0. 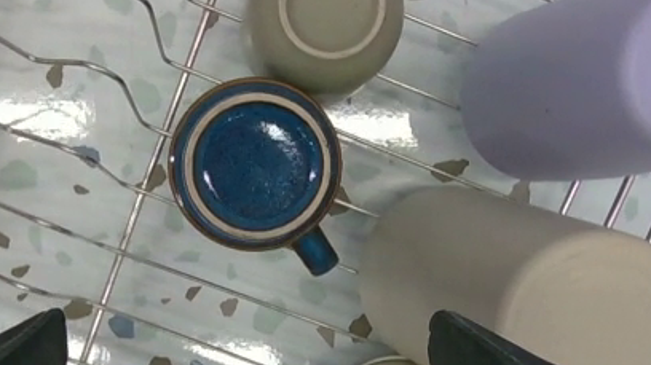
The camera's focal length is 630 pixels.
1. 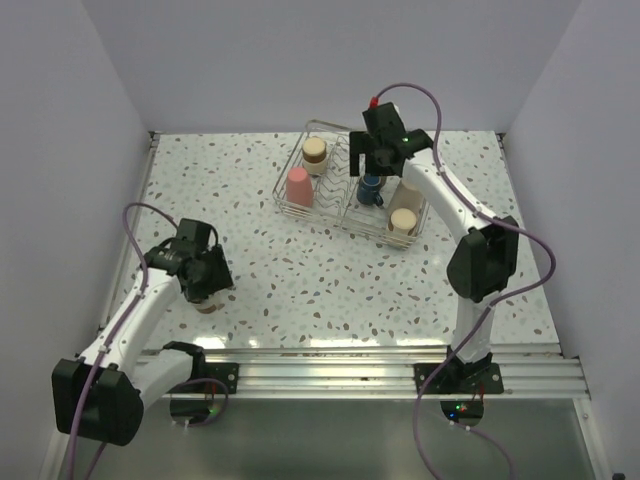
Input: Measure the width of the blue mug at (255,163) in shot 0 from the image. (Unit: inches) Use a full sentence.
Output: Measured across, the blue mug at (255,163) in shot 0 comes to 2.3 inches.
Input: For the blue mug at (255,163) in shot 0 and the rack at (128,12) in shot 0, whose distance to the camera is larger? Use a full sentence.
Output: As for the blue mug at (255,163) in shot 0 and the rack at (128,12) in shot 0, the farther away is the rack.
